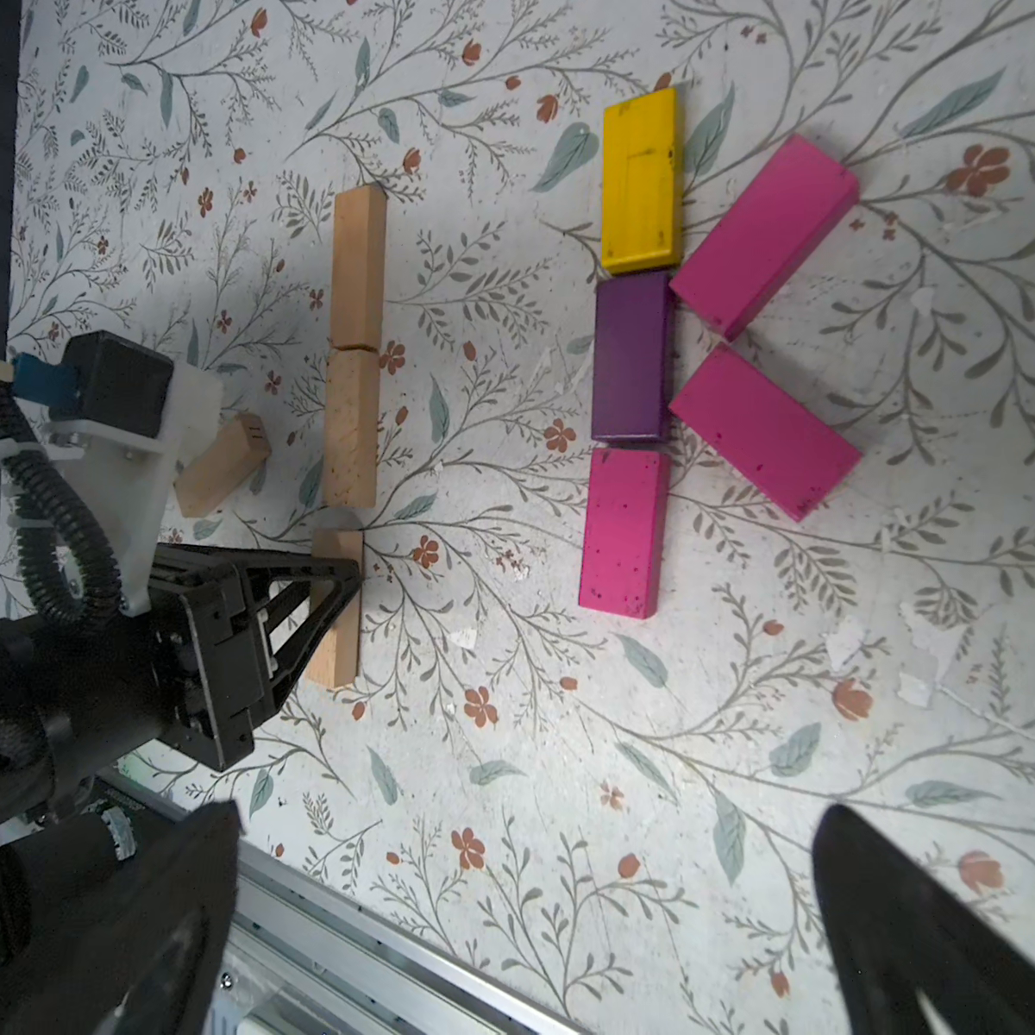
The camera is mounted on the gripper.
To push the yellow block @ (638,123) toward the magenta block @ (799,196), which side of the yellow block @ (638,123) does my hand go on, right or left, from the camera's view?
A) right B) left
B
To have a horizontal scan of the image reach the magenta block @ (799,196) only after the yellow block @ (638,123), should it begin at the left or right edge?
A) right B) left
B
